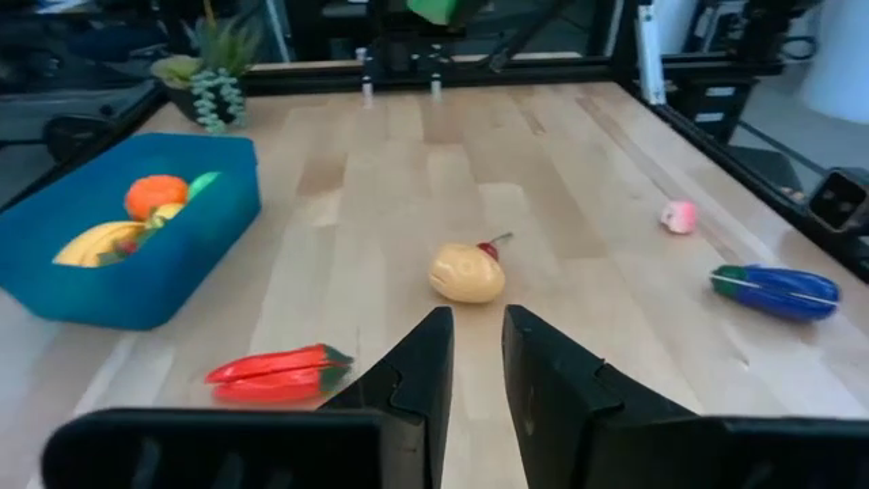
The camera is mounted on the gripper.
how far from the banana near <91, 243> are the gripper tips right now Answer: The banana near <91, 243> is 35.9 centimetres away.
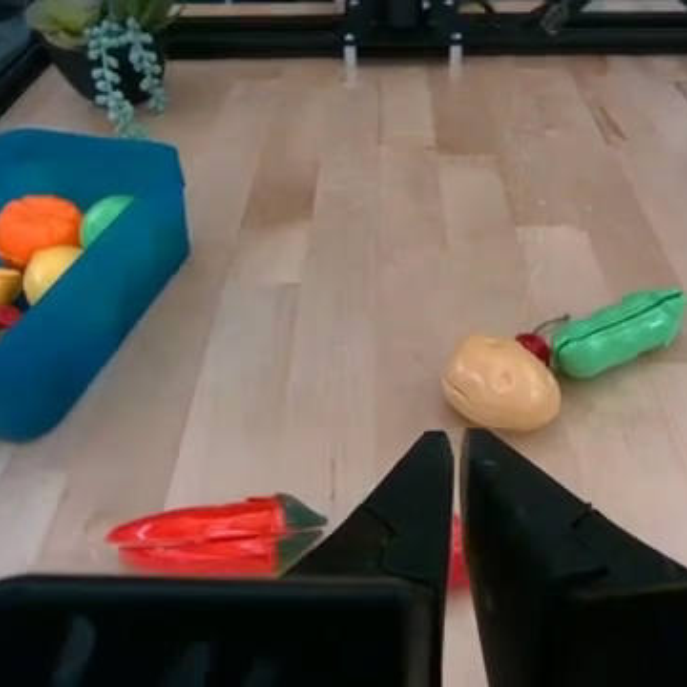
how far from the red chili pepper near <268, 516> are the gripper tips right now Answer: The red chili pepper near <268, 516> is 14.8 centimetres away.
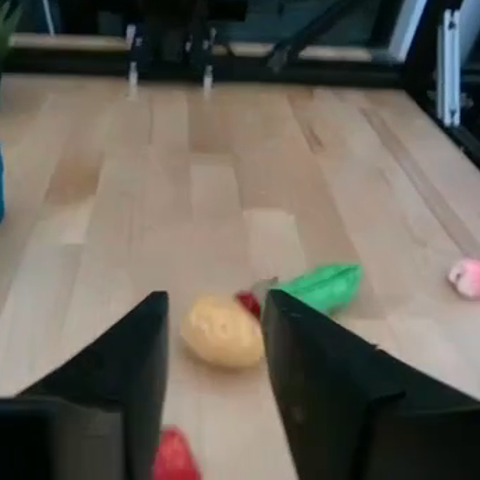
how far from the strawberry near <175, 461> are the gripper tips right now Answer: The strawberry near <175, 461> is 14.9 centimetres away.
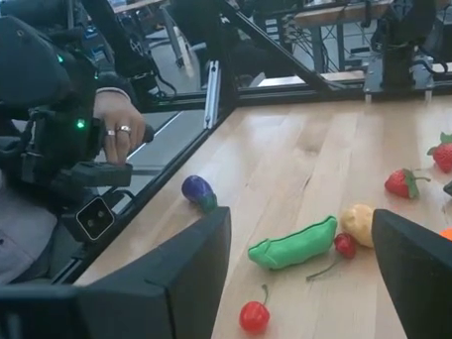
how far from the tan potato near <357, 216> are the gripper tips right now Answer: The tan potato near <357, 216> is 22.8 centimetres away.
